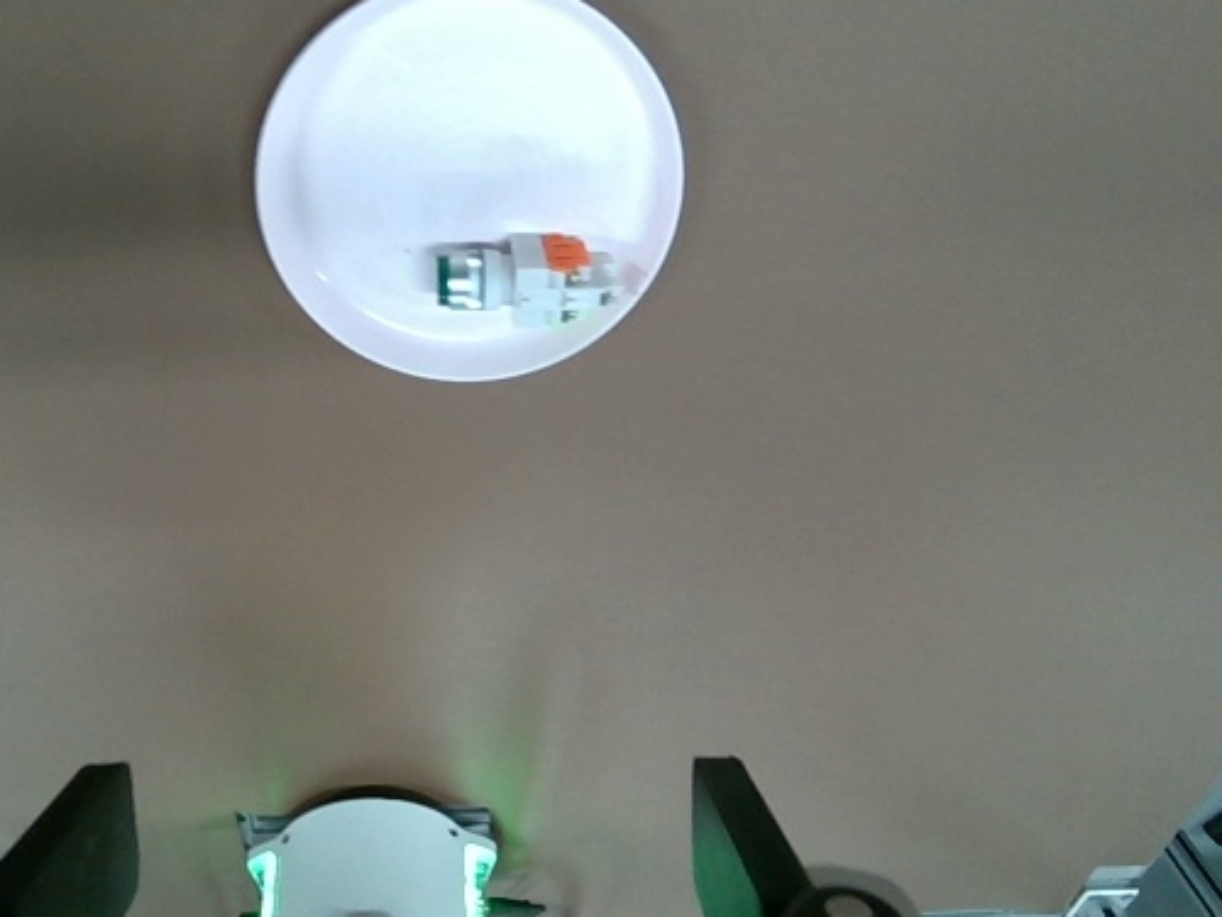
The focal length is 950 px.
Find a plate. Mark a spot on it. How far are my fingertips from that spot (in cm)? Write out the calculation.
Where the fingertips would meet: at (414, 776), depth ~ 16.4 cm
Plate: at (468, 108), depth ~ 40.1 cm
Ahead = object depth - fingertip depth = 40.1 - 16.4 = 23.7 cm
Right of the fingertips ~ 0.7 cm
Down from the fingertips ~ -19.7 cm
Distance = sqrt(ahead**2 + right**2 + down**2) = sqrt(23.7**2 + 0.7**2 + (-19.7)**2) = 30.8 cm
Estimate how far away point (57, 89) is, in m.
0.391
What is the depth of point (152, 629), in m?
0.577
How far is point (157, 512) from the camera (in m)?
0.524
